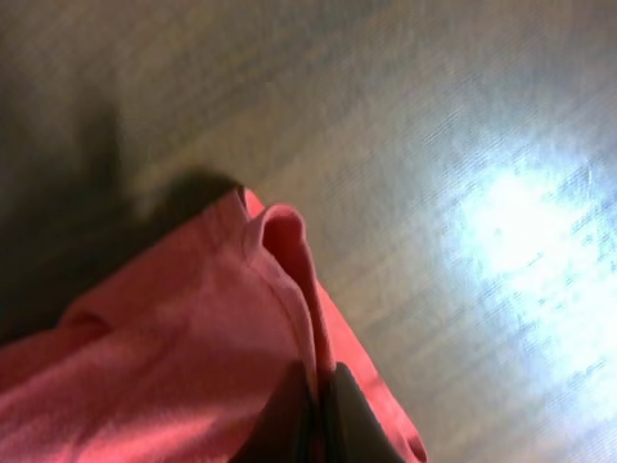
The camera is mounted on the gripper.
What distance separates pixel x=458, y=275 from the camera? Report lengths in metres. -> ~0.185 m.
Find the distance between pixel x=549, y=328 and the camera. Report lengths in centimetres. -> ~19.9 cm.
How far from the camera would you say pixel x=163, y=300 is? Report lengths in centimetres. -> ~16.1 cm.
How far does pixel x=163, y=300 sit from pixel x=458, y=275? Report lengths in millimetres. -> ~125 mm.
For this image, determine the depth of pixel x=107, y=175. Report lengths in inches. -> ~6.2 in.
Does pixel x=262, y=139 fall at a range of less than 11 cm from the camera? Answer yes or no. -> No.
